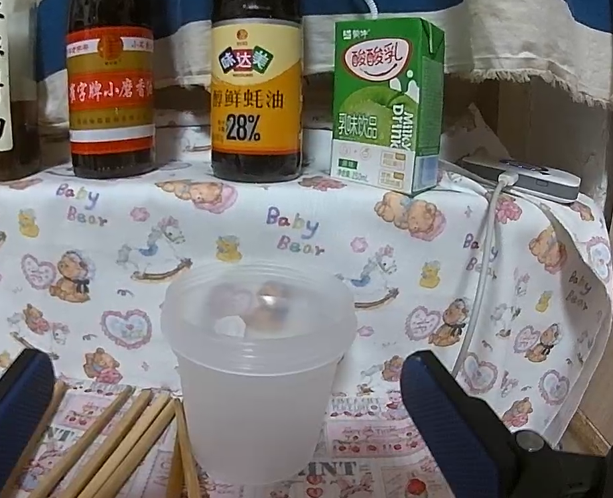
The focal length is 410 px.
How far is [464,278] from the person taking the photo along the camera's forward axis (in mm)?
270

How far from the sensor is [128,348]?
0.853ft

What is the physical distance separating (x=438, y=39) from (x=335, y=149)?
103 millimetres

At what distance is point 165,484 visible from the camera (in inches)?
7.53

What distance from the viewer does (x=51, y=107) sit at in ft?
0.850

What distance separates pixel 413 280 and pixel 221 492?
0.174 meters

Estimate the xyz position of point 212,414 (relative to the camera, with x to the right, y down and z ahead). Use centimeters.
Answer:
(-4.3, 8.0, 18.3)

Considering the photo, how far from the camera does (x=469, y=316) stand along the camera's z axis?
281 millimetres

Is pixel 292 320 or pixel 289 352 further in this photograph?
pixel 292 320

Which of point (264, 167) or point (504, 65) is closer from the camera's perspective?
point (504, 65)

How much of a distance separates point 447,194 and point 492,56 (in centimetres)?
9.5

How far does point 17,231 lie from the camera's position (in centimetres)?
22.0

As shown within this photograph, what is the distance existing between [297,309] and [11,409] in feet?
0.613

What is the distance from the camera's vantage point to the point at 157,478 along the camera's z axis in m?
0.194

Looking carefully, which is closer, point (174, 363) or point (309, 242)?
point (309, 242)

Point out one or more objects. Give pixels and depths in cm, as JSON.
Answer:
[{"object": "cup", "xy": [258, 385], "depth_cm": 16.6}]

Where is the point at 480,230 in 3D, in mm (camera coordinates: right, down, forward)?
(119, -11, 260)

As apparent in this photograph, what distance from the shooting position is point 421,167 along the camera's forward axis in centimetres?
24.4
